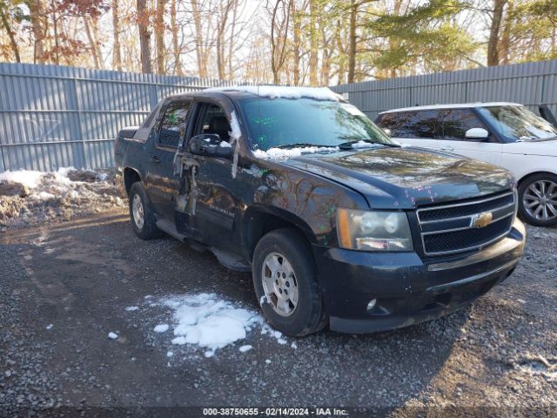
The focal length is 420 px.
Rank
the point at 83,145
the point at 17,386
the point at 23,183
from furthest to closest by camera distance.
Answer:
the point at 83,145, the point at 23,183, the point at 17,386

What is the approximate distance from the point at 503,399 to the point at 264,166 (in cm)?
226

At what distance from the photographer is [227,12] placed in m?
29.2

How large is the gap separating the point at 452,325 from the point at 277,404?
1.68m

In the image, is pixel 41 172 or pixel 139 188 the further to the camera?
pixel 41 172

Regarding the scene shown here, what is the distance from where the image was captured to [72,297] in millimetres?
4188

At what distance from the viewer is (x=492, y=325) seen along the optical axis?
136 inches

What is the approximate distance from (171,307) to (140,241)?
7.72 ft

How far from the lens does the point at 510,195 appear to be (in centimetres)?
335

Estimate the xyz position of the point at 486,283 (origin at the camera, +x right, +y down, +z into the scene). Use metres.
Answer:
(1.50, 0.54, 3.05)

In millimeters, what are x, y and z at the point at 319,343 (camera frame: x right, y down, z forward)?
(316, 1028, 3236)

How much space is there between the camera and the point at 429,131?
7523mm

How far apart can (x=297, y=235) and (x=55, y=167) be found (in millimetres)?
9616

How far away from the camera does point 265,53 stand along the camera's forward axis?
1422 inches

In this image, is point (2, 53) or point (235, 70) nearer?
point (2, 53)

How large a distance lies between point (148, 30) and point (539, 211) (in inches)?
602

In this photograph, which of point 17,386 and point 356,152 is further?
point 356,152

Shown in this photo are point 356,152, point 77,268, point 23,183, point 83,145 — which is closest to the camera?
point 356,152

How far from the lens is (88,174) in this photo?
1026 cm

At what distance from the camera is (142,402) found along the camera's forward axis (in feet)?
8.62

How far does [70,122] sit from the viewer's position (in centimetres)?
1101

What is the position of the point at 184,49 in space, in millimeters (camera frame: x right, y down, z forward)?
(-6472, -11048, 29297)

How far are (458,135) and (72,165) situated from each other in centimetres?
934
